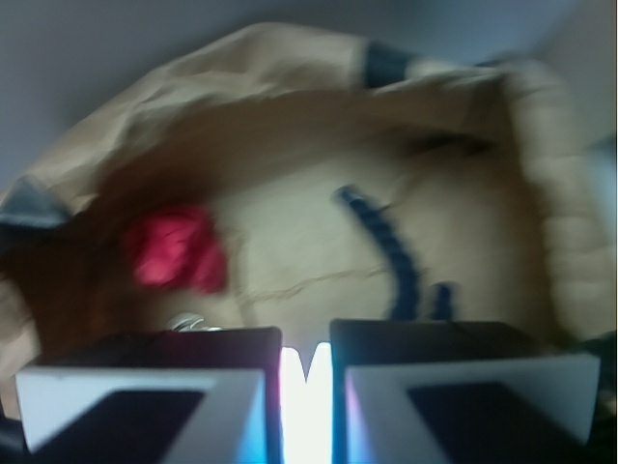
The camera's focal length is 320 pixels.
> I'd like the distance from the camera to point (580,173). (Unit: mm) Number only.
93
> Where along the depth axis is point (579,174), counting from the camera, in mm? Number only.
93
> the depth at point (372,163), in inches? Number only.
8.4
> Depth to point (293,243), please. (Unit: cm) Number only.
21.3
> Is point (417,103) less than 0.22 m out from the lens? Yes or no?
yes
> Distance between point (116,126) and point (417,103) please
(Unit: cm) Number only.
11.8
